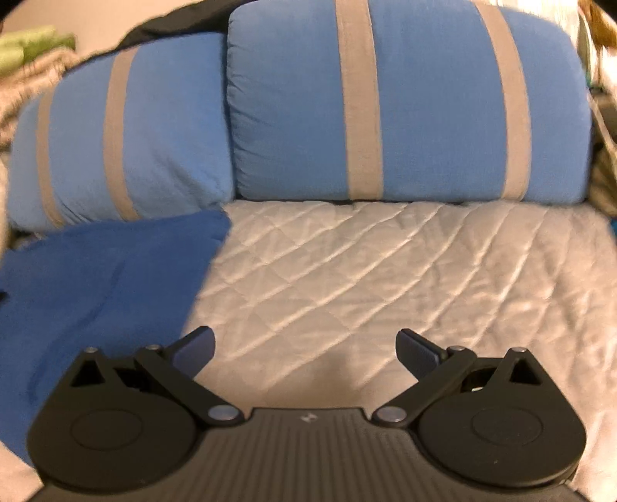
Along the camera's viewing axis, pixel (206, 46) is 32.3 centimetres out.
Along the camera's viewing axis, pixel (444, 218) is 32.0 centimetres out.
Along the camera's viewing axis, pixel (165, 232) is 27.3 centimetres out.
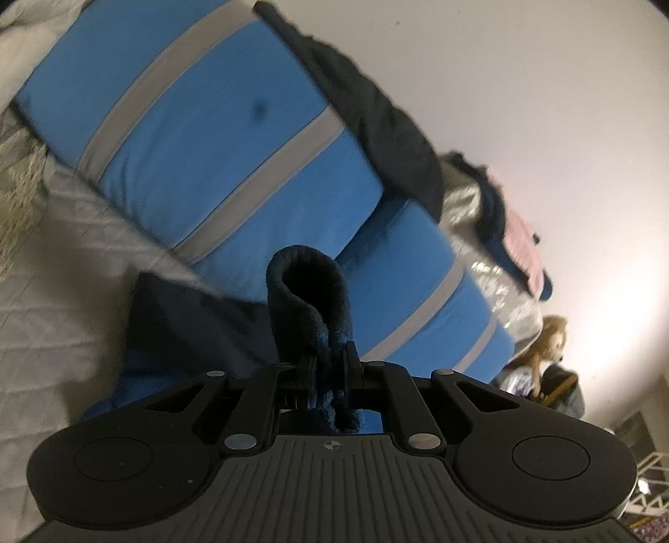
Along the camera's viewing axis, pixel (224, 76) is 28.7 centimetres out.
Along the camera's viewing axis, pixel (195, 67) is 26.6 centimetres out.
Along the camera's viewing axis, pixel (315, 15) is 49.1 centimetres out.
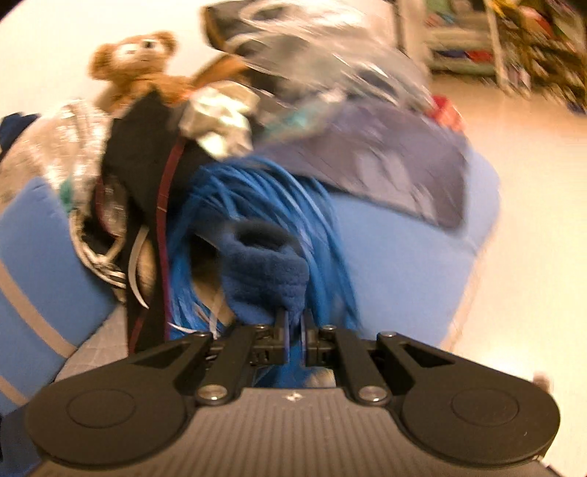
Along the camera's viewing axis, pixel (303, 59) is 43.8 centimetres out.
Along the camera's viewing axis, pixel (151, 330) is 30.9 centimetres out.
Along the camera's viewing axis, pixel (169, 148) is 34.2 centimetres out.
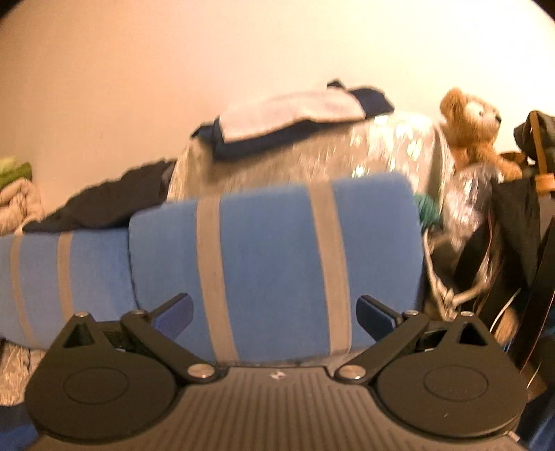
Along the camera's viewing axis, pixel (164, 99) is 63.4 centimetres out.
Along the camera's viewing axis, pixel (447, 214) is 42.4 centimetres out.
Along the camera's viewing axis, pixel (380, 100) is 48.9 centimetres out.
